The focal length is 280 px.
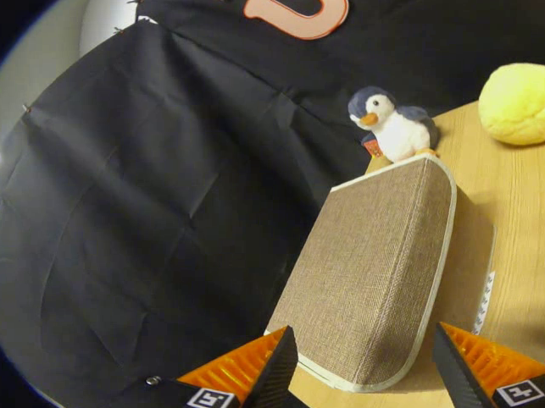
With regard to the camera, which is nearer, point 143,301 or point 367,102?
point 367,102

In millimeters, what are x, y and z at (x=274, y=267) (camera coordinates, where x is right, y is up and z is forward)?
(-1, -242, 925)

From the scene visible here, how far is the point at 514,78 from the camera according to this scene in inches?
9.79

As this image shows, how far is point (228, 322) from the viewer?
2.762ft

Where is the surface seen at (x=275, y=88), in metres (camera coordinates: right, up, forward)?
(-0.020, 0.513, 1.011)

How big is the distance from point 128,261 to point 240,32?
0.920 meters

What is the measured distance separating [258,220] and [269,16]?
2.513ft

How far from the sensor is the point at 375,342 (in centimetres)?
17.3

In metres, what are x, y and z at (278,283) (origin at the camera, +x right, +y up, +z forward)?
(0.009, -0.308, 0.916)

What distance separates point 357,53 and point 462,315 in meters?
0.790

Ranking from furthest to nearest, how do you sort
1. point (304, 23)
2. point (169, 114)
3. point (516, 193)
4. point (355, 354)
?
point (169, 114)
point (304, 23)
point (516, 193)
point (355, 354)

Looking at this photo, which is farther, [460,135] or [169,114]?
[169,114]

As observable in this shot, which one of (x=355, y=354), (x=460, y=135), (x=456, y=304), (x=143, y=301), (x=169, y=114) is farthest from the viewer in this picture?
(x=169, y=114)

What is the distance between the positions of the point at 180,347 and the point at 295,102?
1079 mm

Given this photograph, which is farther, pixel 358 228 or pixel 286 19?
pixel 286 19

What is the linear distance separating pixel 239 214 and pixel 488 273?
2.549ft

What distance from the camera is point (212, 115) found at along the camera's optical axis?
988mm

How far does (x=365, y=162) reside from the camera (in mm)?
1079

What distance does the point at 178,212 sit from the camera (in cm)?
88.9

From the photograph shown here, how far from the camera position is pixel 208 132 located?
0.957 metres

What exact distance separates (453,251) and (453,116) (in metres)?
0.466

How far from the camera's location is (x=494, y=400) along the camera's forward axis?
0.144ft

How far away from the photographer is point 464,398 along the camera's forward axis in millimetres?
60
